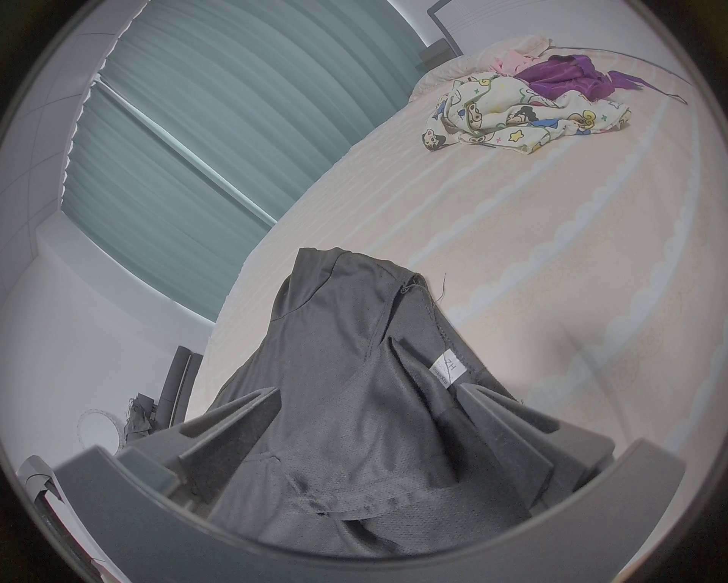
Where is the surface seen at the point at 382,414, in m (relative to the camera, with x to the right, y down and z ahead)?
(0.012, 0.079, 0.113)

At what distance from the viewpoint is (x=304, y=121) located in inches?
41.12

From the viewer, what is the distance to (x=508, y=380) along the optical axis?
0.310 feet

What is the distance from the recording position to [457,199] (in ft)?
0.66

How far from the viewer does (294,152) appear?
1.17 metres

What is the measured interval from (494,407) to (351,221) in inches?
14.07

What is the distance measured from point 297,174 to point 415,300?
4.936 feet

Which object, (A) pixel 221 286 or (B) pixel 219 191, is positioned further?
(A) pixel 221 286

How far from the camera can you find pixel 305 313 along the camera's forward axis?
270 mm

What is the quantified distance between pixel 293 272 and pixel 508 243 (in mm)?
328

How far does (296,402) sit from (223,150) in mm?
1686

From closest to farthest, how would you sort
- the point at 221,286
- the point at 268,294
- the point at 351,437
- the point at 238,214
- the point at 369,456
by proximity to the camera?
the point at 369,456 < the point at 351,437 < the point at 268,294 < the point at 238,214 < the point at 221,286

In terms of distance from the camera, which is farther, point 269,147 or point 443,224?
point 269,147

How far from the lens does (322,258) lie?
319 mm

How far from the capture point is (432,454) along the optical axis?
0.08 metres

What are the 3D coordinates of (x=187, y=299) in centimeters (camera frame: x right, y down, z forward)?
(-196.2, 8.9, 173.2)

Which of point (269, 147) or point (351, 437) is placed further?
point (269, 147)

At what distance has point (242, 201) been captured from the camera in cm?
130.3

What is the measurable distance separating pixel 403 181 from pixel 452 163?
0.305 ft

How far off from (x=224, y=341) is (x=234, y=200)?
49.17 inches

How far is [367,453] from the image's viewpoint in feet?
0.35

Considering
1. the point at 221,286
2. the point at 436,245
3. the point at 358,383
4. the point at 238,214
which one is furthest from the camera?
the point at 221,286

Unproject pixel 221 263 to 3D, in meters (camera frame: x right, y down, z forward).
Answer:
(-1.342, -0.264, 1.595)
